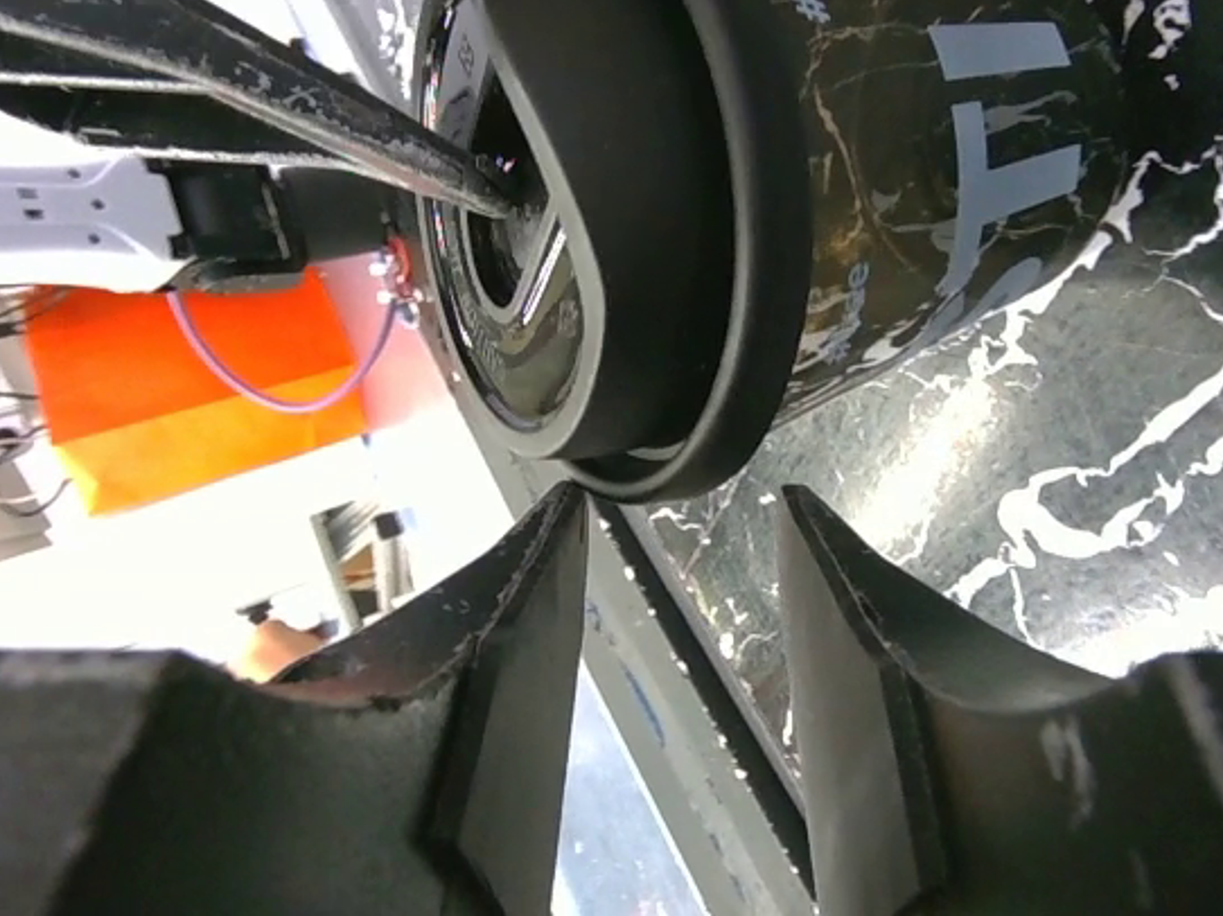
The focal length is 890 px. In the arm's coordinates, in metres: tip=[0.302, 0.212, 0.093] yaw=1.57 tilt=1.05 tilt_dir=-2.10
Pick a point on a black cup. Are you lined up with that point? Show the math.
Black cup: pixel (797, 147)
Where the gripper would land, going straight down: (1013, 379)
Offset right in the picture ≈ 0.029 m, after correcting for the viewing angle (in raw pixels, the point is left of the landing spot)
Offset up in the picture ≈ 0.062 m
Picture right, in the arm's axes = (cos(yaw), sin(yaw)) = (cos(1.57), sin(1.57)) = (0.001, 1.000)
Picture up, in the arm's axes = (-sin(yaw), cos(yaw)) = (-1.000, 0.001)
Move = offset right × picture right + offset up × picture up = 0.029 × (0.001, 1.000) + 0.062 × (-1.000, 0.001) = (-0.062, 0.029) m
Target = tip + move = (0.302, 0.212) + (-0.062, 0.029) = (0.240, 0.241) m
Length of the move = √((-0.062)² + 0.029²) = 0.068 m
Lined up (within 0.02 m)? 0.068 ≥ 0.02, so no
